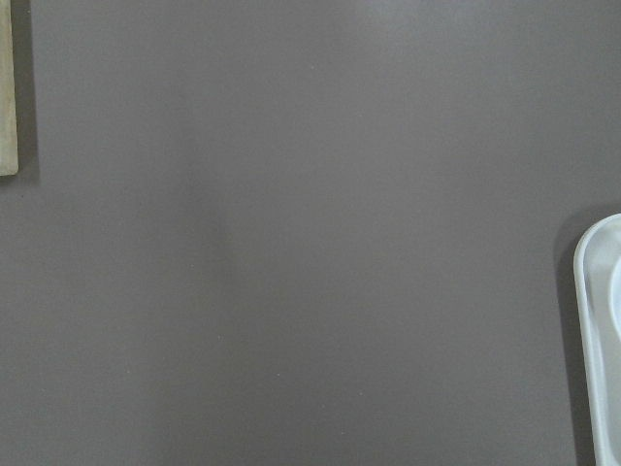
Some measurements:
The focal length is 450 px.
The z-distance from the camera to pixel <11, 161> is 28.7 centimeters.
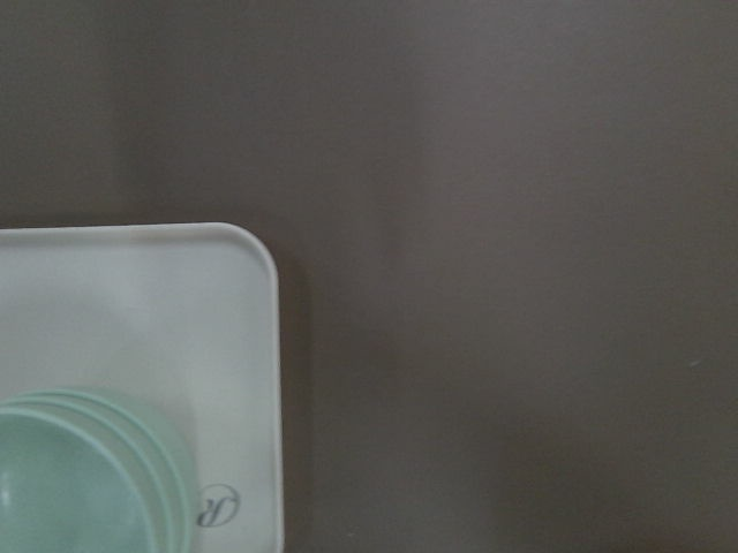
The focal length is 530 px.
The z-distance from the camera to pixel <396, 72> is 29.5 centimeters.
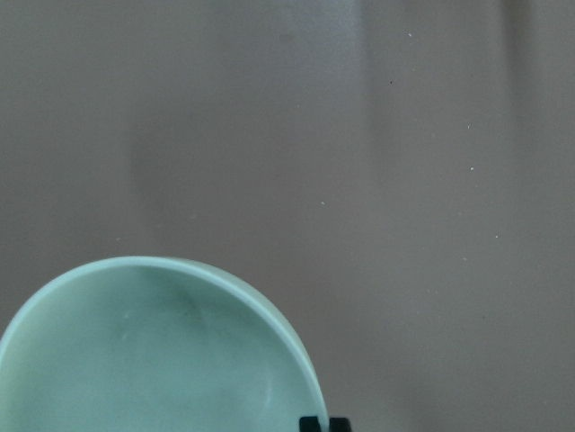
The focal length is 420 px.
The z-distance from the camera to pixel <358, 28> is 37.2 centimeters.
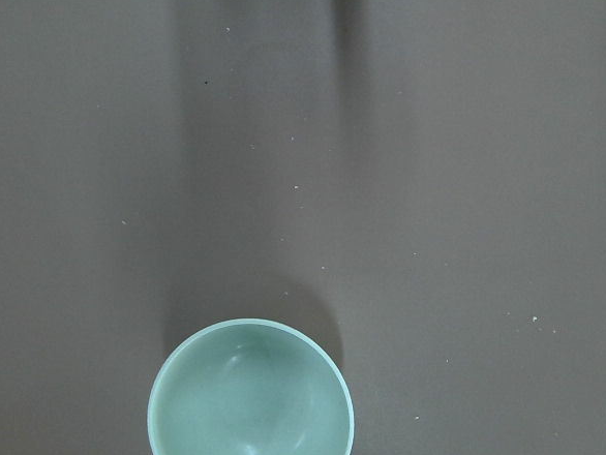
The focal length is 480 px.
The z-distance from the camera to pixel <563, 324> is 35.8 centimeters.
